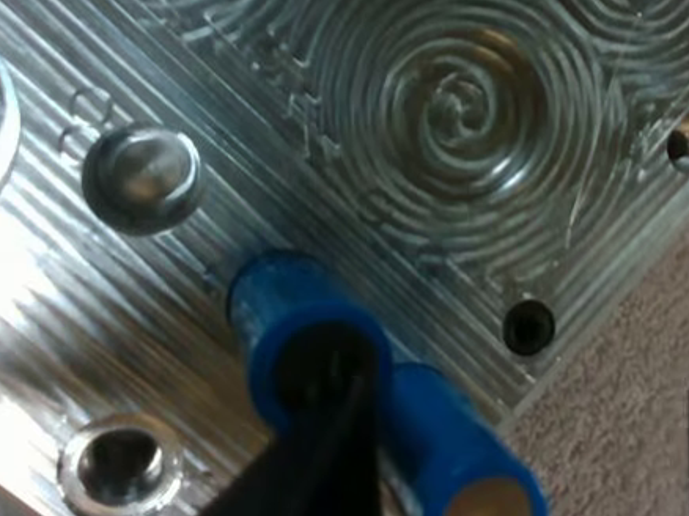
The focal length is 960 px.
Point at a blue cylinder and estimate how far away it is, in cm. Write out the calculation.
Pixel: (464, 477)
Opposite edges: (404, 476), (496, 435)
Span in the image = sqrt((496 - 404)**2 + (476 - 435)**2) = 101 px
Real span ~ 1.4 cm
Depth = focal length * real span / span in the image = 960 * 1.4 / 101 = 13.3 cm
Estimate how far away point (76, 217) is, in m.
0.15
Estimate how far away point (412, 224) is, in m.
0.17
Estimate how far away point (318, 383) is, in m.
0.12
